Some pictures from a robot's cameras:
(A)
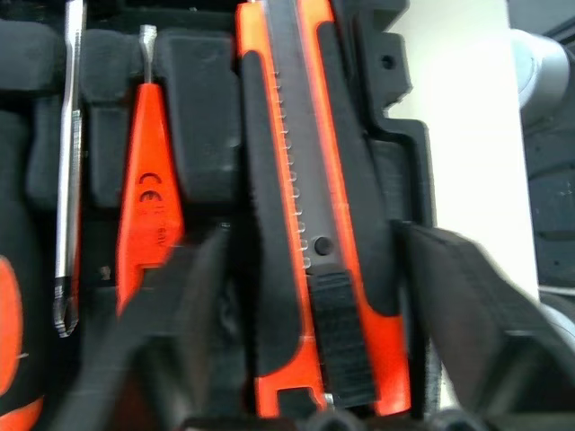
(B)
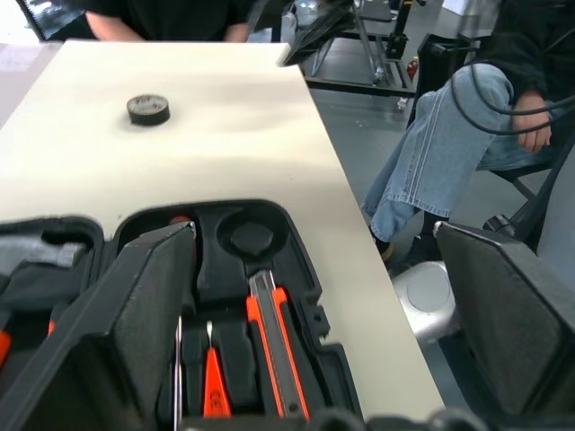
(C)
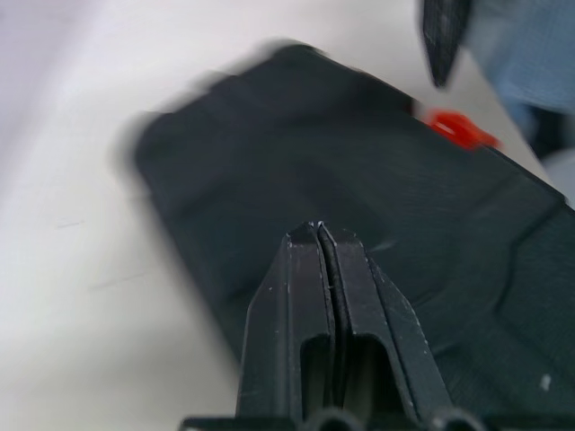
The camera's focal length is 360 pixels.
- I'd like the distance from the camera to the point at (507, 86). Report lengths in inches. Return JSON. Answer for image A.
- {"result_in": 6.0}
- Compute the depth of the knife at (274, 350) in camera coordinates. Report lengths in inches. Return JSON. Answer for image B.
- {"result_in": 8.6}
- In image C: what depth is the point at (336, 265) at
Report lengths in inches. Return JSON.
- {"result_in": 2.8}
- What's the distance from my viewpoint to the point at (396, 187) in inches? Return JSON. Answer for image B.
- {"result_in": 39.6}
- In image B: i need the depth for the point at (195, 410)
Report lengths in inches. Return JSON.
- {"result_in": 7.8}
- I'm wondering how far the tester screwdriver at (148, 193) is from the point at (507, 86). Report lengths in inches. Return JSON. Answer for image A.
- {"result_in": 6.0}
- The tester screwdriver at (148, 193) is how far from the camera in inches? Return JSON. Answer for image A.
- {"result_in": 3.8}
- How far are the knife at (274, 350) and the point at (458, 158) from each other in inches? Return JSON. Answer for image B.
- {"result_in": 33.6}
